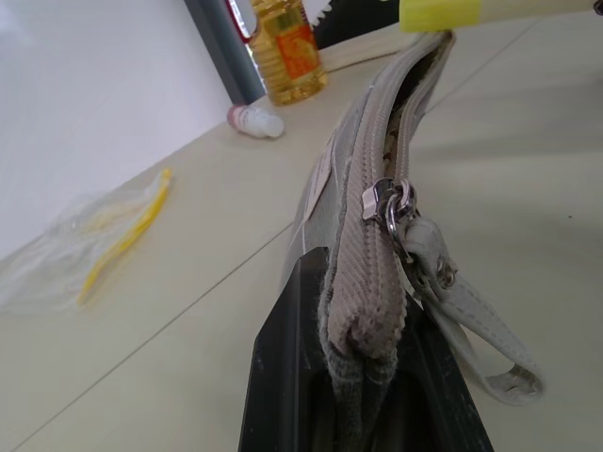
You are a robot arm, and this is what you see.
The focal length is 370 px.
Comparing how far pixel (276, 101) and pixel (451, 311) are from the camera, the farther is pixel (276, 101).
Along the camera's viewing axis, the zipper slider at (392, 201) is 0.07 m out.
Going straight from pixel (378, 120) to the zipper slider at (392, 201) covers 0.04 m.
Pixel (187, 76) lies at roughly 0.85 m from the camera.
From the viewpoint of this photo, pixel (126, 360) is 0.24 m away.
From the viewpoint, pixel (265, 74) is farther than pixel (378, 120) by approximately 0.46 m.
The distance between the lens and pixel (338, 239) is 0.07 m.
